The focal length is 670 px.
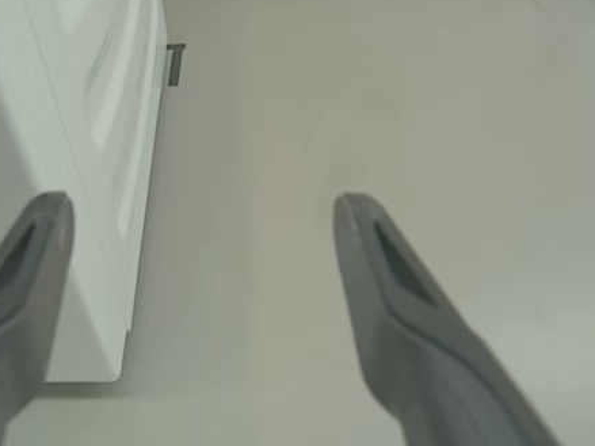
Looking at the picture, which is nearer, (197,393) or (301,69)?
(197,393)

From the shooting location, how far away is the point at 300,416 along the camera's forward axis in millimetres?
481

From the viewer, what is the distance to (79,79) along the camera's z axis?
364 millimetres

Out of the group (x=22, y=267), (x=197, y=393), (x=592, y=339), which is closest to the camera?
(x=22, y=267)

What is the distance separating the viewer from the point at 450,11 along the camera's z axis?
32.38 inches

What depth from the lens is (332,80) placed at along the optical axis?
0.730m

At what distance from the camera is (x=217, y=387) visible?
492mm

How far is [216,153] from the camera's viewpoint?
2.137ft

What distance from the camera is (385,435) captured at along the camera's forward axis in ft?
1.562

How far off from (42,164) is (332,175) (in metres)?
0.368

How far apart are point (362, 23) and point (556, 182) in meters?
0.299

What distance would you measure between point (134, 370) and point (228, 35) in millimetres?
443

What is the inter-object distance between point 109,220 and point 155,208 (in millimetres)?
164

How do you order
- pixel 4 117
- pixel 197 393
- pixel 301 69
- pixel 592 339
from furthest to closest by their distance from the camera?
pixel 301 69 > pixel 592 339 > pixel 197 393 > pixel 4 117

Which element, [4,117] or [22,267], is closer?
[22,267]

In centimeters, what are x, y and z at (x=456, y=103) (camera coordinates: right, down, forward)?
(16.0, -12.4, 71.2)

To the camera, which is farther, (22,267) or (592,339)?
(592,339)

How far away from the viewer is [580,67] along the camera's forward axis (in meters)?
0.760

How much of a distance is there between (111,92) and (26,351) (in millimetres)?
401

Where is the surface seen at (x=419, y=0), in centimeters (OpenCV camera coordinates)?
(15.0, -27.7, 83.8)

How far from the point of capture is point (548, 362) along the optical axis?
0.525 m

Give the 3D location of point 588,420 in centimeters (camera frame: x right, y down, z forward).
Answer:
(19.1, 13.1, 49.8)

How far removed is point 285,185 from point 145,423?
0.833ft
